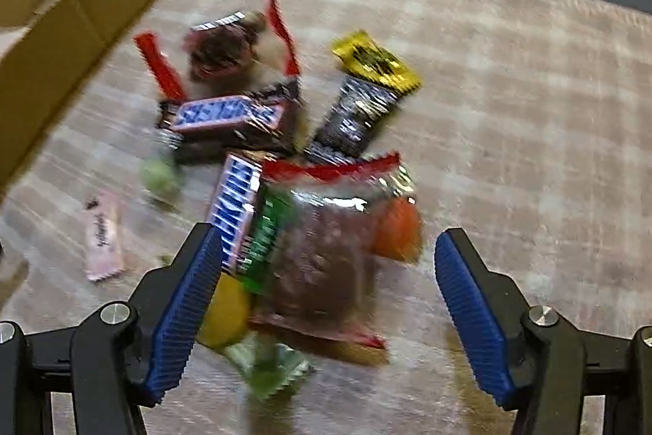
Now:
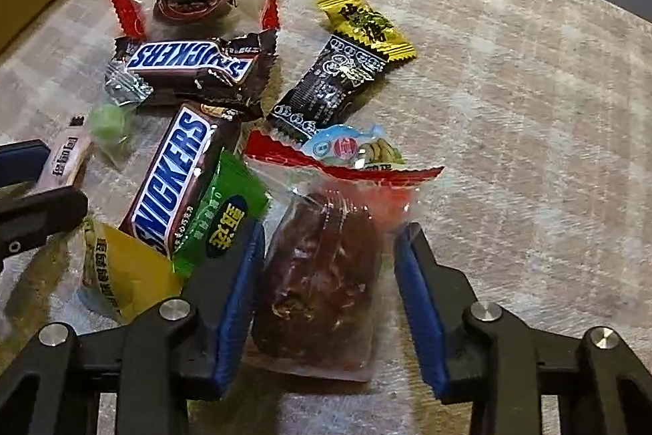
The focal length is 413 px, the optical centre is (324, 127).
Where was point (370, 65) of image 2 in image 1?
[382, 97]
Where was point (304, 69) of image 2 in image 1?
[327, 109]
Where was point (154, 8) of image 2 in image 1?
[188, 71]
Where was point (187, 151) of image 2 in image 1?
[238, 191]
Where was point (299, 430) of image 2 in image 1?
[358, 409]
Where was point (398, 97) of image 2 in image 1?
[409, 121]
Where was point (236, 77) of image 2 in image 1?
[270, 124]
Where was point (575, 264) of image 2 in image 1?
[580, 243]
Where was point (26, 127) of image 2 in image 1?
[87, 187]
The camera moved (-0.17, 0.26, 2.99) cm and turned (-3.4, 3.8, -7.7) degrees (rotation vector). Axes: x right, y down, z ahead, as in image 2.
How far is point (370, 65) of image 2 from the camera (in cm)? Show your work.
In image 1: (382, 97)
Lens distortion: small
Without the rotation = (382, 97) rotated by (3.4, -3.8, 7.7) degrees = (360, 79)
Shift in y = 79 − 65 = 14 px
Pixels from centre = 79 − 127 = -48 px
Depth = (focal length × move down − pixels from centre × move ahead) ÷ shift = (413 × 0.26 − (-48) × 2.99) ÷ 14 = (107.38 − (-143.52)) ÷ 14 = 250.9 ÷ 14 = 17.9 cm
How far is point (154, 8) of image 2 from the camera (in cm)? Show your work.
In image 1: (188, 71)
Lens distortion: too large to triangulate
Estimated depth ≈ 18.1 cm
